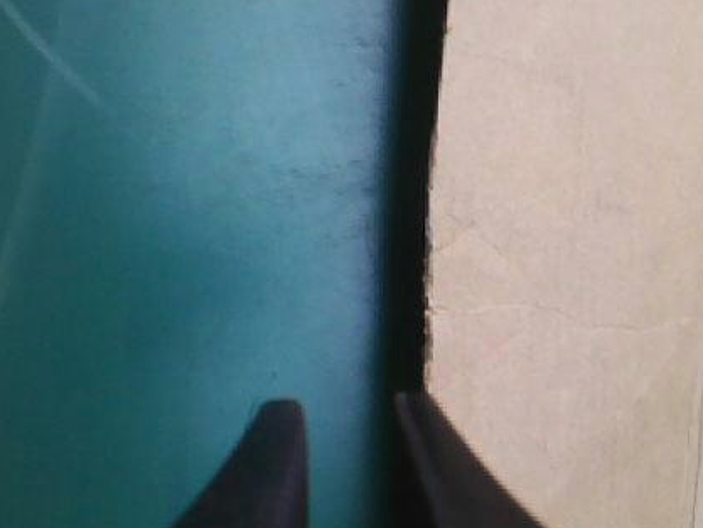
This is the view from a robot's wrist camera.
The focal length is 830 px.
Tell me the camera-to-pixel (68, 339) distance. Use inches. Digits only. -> 8.4
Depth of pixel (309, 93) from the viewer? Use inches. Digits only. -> 8.7
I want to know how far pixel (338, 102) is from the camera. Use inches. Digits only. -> 8.8
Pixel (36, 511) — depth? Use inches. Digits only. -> 8.6
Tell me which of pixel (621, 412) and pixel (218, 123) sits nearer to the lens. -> pixel (218, 123)
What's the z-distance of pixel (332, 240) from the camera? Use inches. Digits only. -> 9.0
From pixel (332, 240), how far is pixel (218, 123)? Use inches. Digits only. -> 1.7
